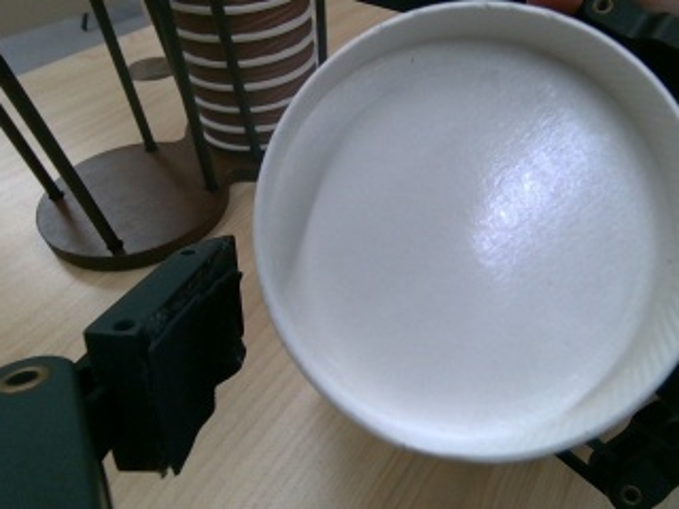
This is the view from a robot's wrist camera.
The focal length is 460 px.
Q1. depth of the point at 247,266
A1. 26.1cm

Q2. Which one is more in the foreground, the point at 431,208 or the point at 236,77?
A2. the point at 431,208

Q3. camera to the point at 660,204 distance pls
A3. 6.9cm

